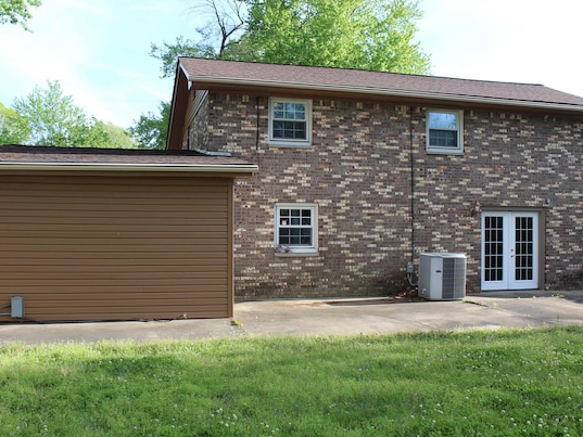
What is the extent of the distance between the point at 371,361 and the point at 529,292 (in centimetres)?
897

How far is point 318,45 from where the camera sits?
2587 cm

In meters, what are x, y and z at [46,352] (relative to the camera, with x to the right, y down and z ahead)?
(-3.07, 1.68, 6.32)

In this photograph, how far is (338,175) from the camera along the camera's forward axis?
12214mm

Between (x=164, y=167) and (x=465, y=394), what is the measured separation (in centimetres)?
600

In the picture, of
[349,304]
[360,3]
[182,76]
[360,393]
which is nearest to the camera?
[360,393]

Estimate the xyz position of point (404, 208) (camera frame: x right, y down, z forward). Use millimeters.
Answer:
(2754, -240, 12651)

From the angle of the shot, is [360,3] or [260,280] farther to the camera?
[360,3]

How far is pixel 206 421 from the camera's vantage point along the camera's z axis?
165 inches

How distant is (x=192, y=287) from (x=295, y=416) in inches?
204

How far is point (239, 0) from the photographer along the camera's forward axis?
3269 centimetres

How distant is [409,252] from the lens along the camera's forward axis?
12.7 metres

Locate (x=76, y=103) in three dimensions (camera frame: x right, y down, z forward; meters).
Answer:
(-18.02, -9.65, 42.38)

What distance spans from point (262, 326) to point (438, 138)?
288 inches

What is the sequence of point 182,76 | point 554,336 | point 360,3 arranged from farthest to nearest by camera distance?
point 360,3 > point 182,76 > point 554,336

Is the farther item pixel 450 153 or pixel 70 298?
pixel 450 153

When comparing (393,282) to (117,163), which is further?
(393,282)

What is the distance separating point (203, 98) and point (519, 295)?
906 centimetres

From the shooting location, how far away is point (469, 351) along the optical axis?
6547 millimetres

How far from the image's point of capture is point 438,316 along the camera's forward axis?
9791 millimetres

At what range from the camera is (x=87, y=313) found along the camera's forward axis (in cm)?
889

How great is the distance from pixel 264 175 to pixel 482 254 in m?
6.06

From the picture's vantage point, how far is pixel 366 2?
31.2m
